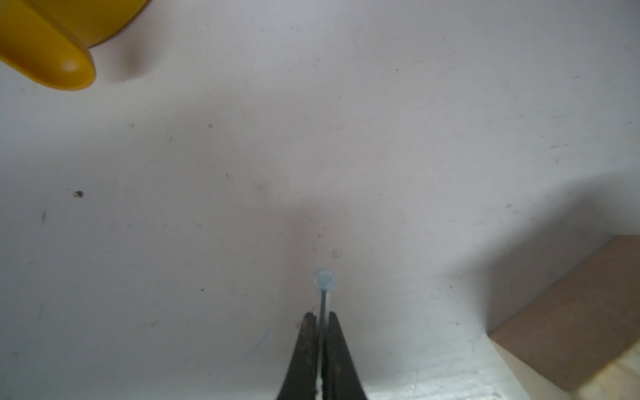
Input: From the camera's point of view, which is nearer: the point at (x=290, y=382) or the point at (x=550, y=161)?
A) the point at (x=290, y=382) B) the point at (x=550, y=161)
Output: A
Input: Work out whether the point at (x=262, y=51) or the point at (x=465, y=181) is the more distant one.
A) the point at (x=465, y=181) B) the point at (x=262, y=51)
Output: B
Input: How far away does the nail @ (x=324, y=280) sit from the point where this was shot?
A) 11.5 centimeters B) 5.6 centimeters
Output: A
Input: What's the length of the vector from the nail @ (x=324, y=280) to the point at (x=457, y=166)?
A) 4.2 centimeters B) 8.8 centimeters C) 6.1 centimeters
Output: B
